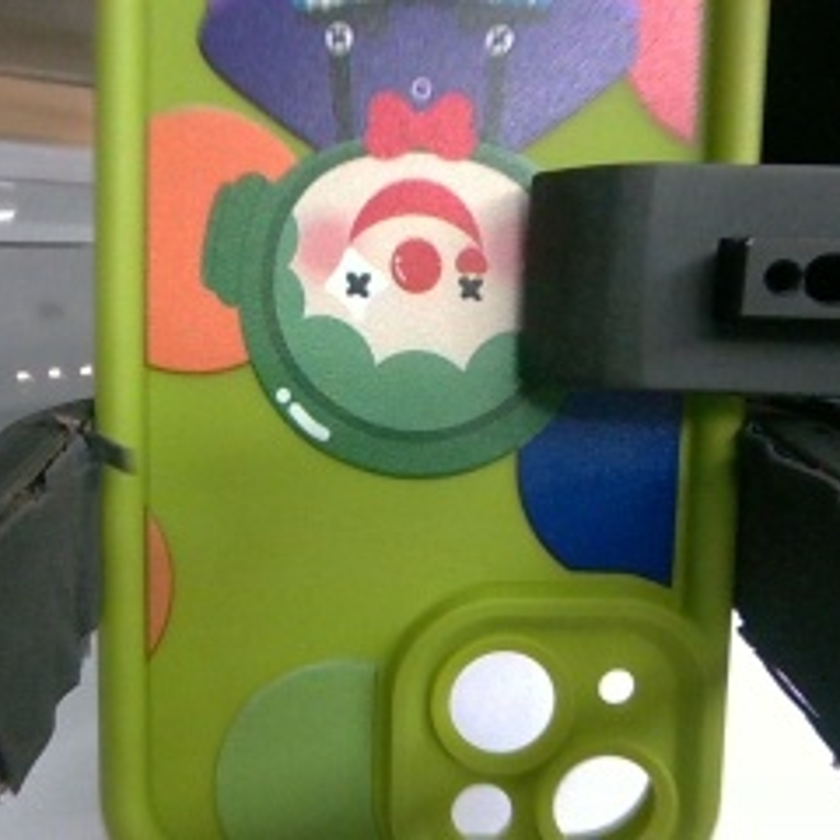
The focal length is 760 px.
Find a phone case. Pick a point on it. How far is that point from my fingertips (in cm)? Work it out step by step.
Where the fingertips would meet: pixel (404, 471), depth ~ 11.4 cm
Phone case: pixel (418, 537), depth ~ 9.0 cm
Ahead = object depth - fingertip depth = 9.0 - 11.4 = -2.4 cm
Right of the fingertips ~ 0.0 cm
Down from the fingertips ~ 0.6 cm
Straight-line distance = sqrt(ahead**2 + right**2 + down**2) = sqrt((-2.4)**2 + 0.0**2 + 0.6**2) = 2.5 cm
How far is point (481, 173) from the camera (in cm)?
8.3
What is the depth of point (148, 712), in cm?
8.7
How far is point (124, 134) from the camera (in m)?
0.086
